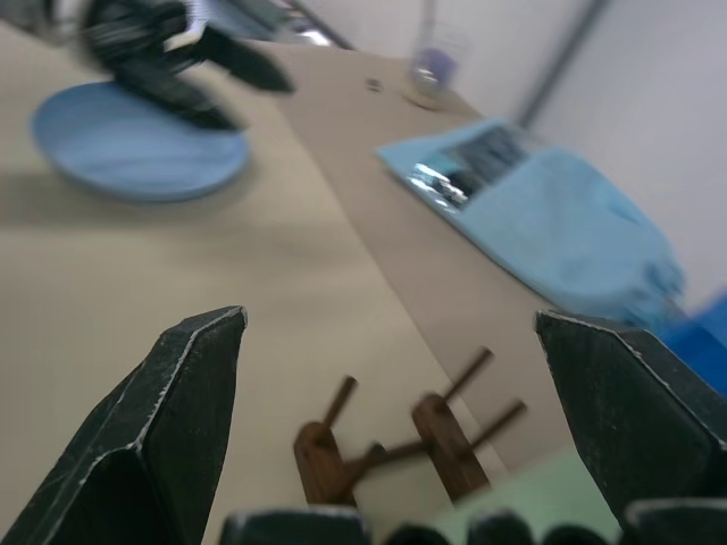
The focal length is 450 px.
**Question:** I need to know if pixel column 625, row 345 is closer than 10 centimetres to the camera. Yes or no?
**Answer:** Yes

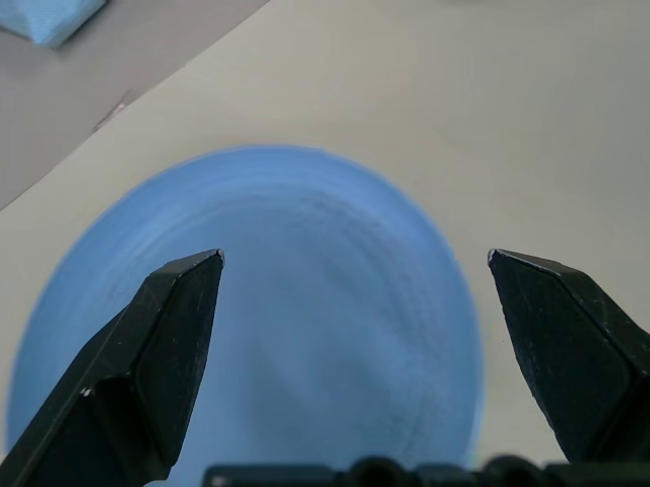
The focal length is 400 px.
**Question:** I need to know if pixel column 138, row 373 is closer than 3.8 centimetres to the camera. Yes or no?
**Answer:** No

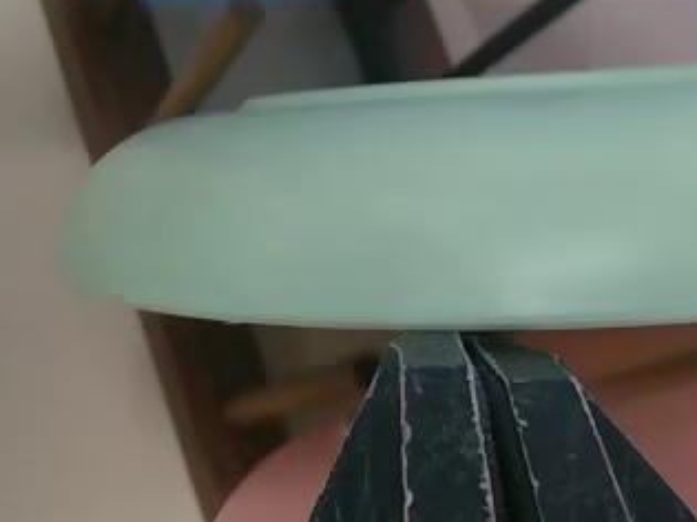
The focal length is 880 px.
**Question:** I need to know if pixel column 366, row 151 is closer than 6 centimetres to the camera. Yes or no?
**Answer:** No

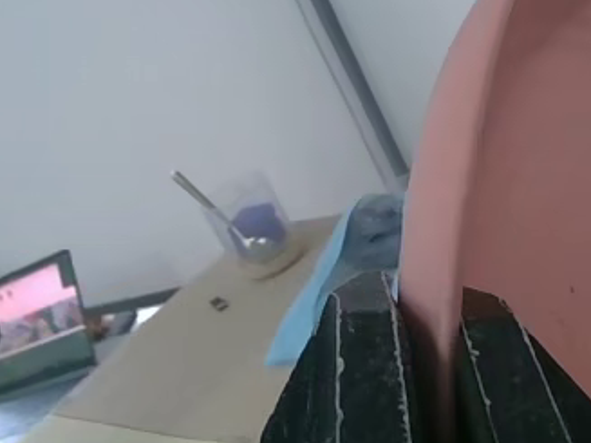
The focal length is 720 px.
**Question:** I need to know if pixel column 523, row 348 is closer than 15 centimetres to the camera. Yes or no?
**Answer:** Yes

